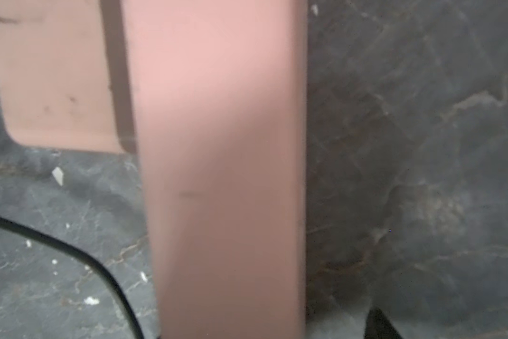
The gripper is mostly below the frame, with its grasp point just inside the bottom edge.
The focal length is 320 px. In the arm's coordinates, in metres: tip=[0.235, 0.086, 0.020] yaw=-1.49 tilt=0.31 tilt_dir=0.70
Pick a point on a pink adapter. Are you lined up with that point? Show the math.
Pink adapter: pixel (52, 53)
Where the gripper would land: (293, 292)
Offset right in the image ≈ -0.052 m
Offset up in the image ≈ 0.072 m
Image right, in the arm's axes = (cos(yaw), sin(yaw)) = (cos(-1.49), sin(-1.49)) = (0.081, -0.997)
Image up, in the arm's axes = (-sin(yaw), cos(yaw)) = (0.997, 0.081)
Move = offset right × image right + offset up × image up = -0.052 × (0.081, -0.997) + 0.072 × (0.997, 0.081) = (0.068, 0.058) m
New position = tip + move = (0.235, 0.086) + (0.068, 0.058) = (0.303, 0.144) m
Distance to move = √(0.068² + 0.058²) = 0.089 m
Lined up (within 0.02 m)? 0.089 ≥ 0.02, so no
